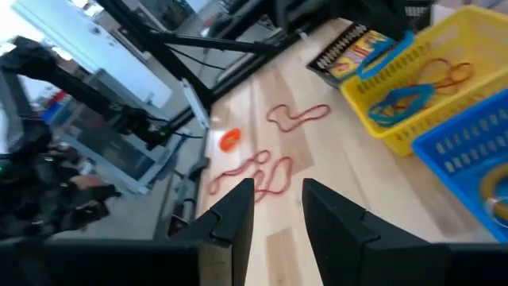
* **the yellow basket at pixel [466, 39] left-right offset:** 22.7 cm right
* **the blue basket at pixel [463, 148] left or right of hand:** Right
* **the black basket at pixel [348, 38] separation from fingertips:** 39.0 cm
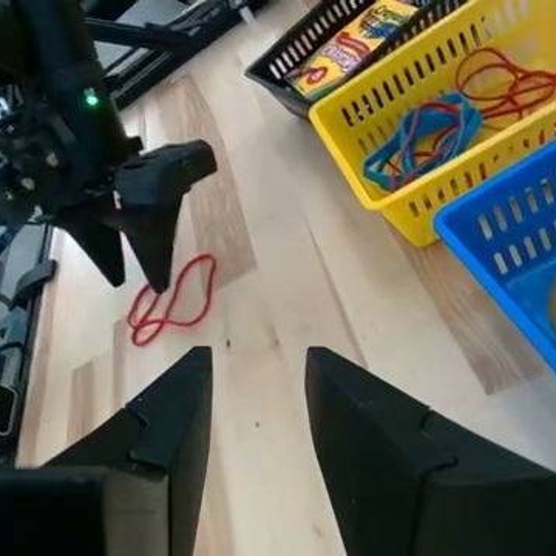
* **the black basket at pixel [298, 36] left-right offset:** 5.7 cm right
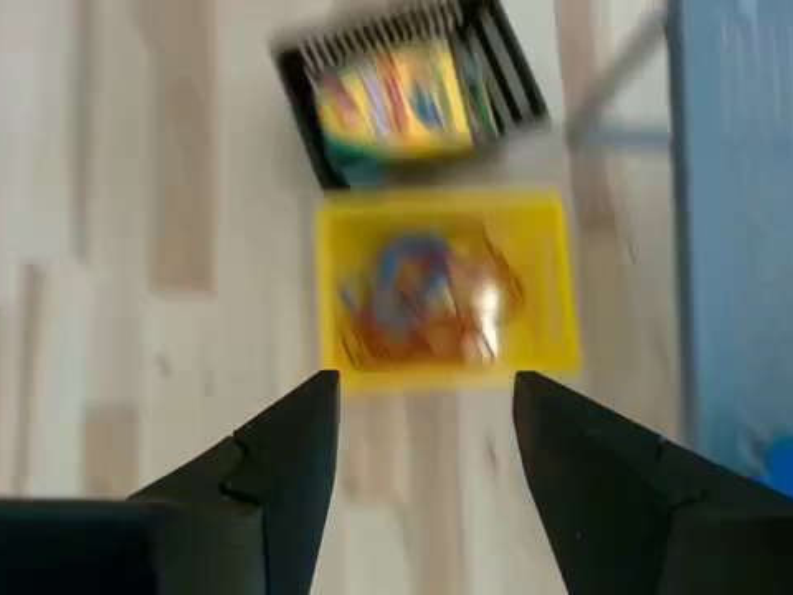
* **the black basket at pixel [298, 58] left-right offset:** 6.6 cm left
